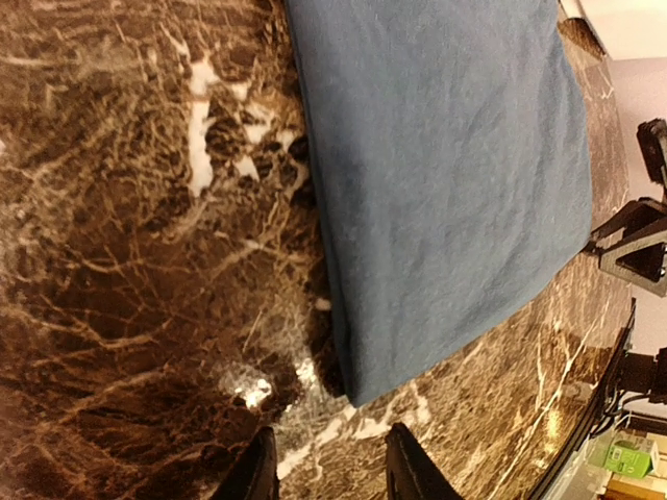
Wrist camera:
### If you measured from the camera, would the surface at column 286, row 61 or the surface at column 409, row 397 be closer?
The surface at column 286, row 61.

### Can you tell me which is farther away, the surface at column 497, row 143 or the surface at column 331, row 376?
The surface at column 497, row 143.

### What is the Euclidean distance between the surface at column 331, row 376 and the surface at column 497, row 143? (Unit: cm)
12.9 cm.

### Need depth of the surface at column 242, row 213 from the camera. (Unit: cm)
9.6 cm.

